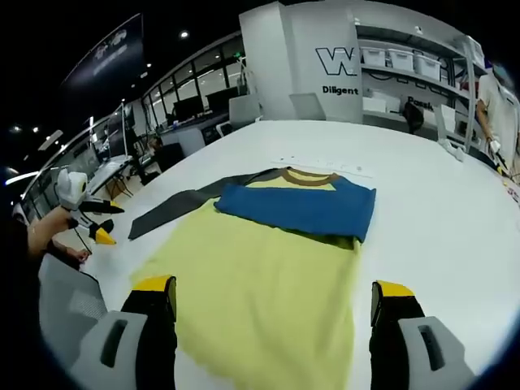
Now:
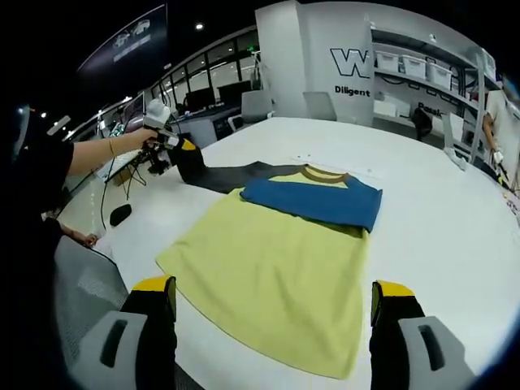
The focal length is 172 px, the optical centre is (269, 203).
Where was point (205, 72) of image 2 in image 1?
[193, 81]
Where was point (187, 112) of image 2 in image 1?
[175, 122]
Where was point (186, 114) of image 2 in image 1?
[175, 123]
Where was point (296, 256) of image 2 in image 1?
[272, 276]
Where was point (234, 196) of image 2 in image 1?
[208, 207]
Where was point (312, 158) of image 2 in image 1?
[296, 159]
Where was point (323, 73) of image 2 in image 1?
[310, 74]
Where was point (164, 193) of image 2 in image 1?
[143, 207]
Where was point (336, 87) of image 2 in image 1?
[324, 87]
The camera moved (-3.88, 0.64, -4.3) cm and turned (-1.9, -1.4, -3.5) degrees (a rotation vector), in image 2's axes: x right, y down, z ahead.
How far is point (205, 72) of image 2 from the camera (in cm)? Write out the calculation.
Same point in image 1: (193, 81)
Lens distortion: too large to triangulate
Estimated depth ≈ 326.1 cm
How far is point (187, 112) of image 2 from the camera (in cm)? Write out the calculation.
Same point in image 1: (175, 122)
Lens distortion: too large to triangulate
Estimated depth ≈ 230.7 cm
